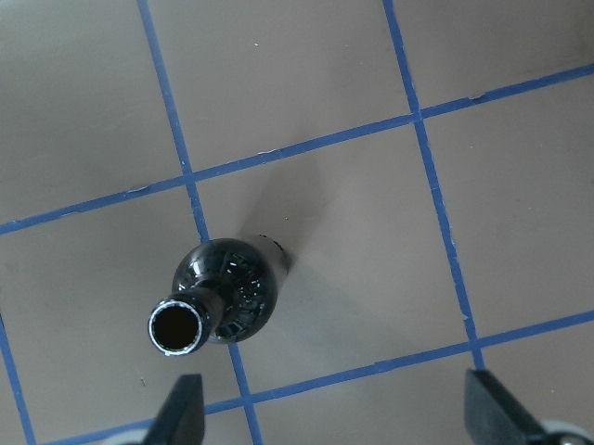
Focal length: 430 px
The spot at [139, 82] — depth?
Answer:
Somewhere near 0.444 meters.
Is the camera more than 0.27 meters away from the spot at [565, 322]?
Answer:
Yes
Give me the range from the camera to the spot at [342, 148].
Answer:
Approximately 0.436 meters.
How far away from the viewer does the spot at [290, 82] sit?
Answer:
About 0.437 meters from the camera.
Which of the spot at [259, 371] and the spot at [200, 294] is at the greater distance from the camera?
Answer:
The spot at [259, 371] lies farther out.
How far apart, point to point, are the spot at [259, 371] and the spot at [342, 148]?
Answer:
roughly 0.245 meters
